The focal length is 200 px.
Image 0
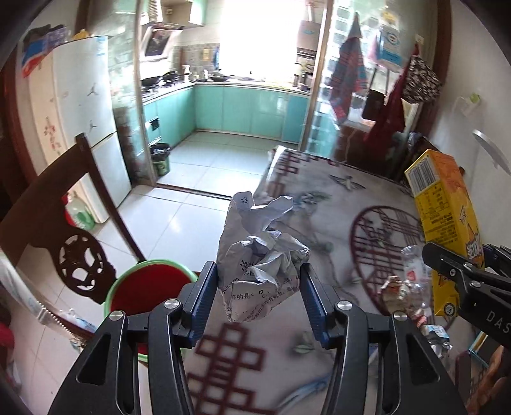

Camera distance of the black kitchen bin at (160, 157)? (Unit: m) 1.68 m
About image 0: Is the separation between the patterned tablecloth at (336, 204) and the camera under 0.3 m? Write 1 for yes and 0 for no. 0
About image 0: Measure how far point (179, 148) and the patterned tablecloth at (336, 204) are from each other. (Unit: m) 2.26 m
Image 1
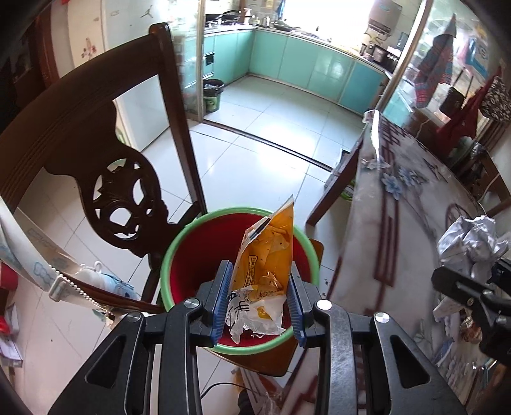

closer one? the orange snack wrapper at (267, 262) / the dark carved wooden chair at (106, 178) the orange snack wrapper
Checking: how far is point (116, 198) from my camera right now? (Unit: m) 0.26 m
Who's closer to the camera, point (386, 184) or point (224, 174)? point (386, 184)
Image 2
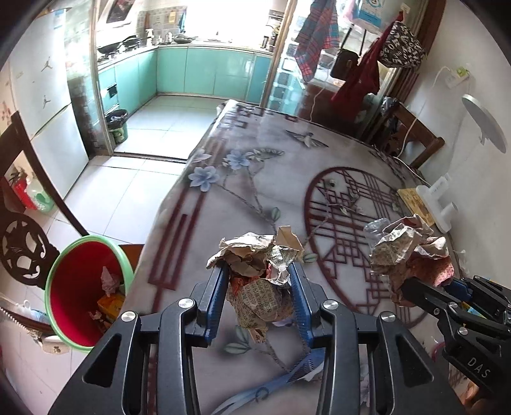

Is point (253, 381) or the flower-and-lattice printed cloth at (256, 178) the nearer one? point (253, 381)
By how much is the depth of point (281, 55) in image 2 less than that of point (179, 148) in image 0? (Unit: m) 1.48 m
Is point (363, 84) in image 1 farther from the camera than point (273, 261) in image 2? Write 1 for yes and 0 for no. 1
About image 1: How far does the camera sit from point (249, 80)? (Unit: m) 2.15 m
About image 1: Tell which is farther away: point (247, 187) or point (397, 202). point (247, 187)
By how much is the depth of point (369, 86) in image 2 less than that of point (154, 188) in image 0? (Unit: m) 0.96 m
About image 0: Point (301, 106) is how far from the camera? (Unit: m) 2.12 m
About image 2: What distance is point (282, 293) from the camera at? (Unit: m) 0.12 m
